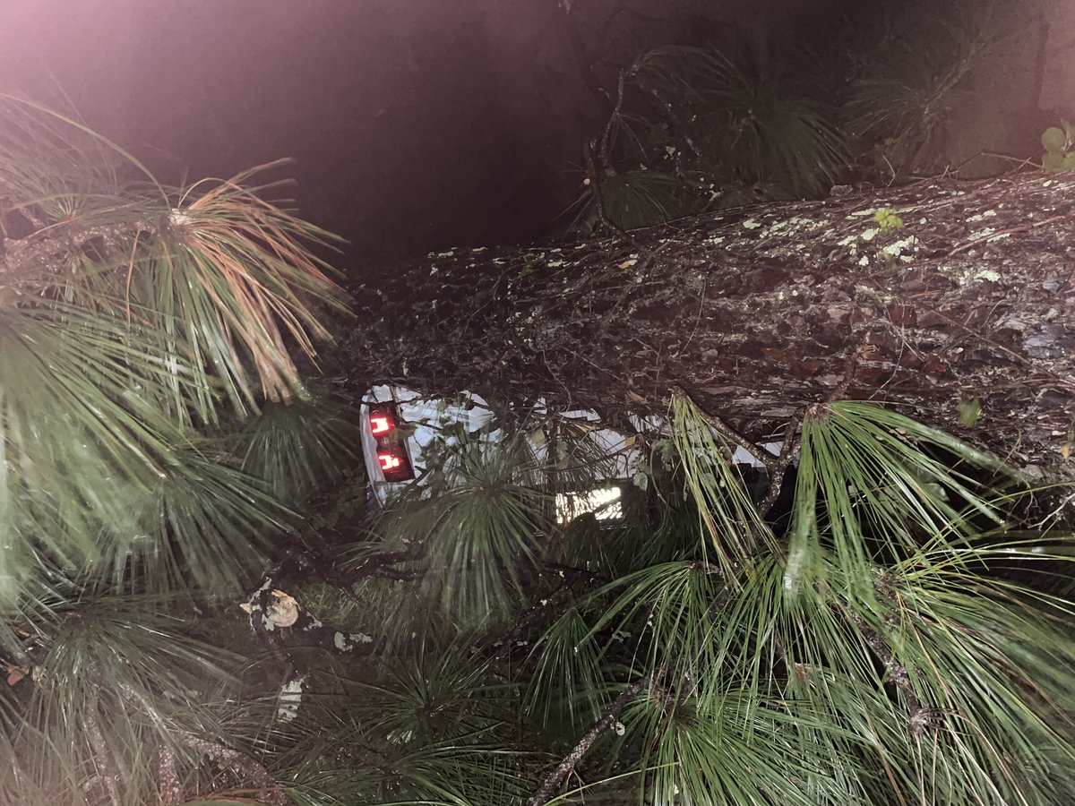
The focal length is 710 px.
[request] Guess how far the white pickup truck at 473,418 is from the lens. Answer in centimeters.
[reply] 338.4 cm.
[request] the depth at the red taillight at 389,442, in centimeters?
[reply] I'd estimate 355.0 cm.
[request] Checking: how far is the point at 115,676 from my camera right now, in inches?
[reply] 93.2 in.
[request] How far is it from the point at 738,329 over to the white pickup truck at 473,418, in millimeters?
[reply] I get 1472 mm.
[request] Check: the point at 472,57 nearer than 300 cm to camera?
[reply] nope
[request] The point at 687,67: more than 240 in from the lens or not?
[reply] nope
